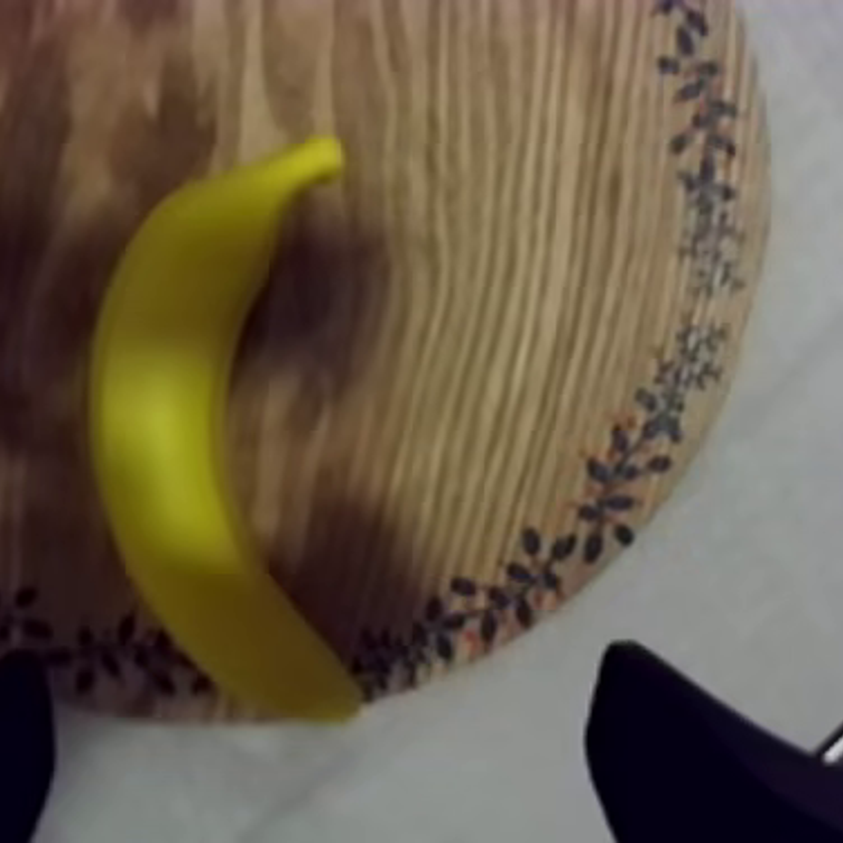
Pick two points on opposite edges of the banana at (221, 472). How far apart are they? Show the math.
Real size: about 13.6 cm
Edge pixels: (212, 179), (229, 694)
Size in the image = sqrt((229 - 212)^2 + (694 - 179)^2) = 515 px
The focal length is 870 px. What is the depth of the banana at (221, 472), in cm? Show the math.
Depth = focal length * real size / size in the image = 870 * 13.6 / 515 = 23.0 cm
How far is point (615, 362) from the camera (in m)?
0.240
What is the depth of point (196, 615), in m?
0.217
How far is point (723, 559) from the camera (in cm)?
26.4
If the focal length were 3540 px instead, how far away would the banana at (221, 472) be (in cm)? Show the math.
Depth = focal length * real size / size in the image = 3540 * 13.6 / 515 = 93.5 cm
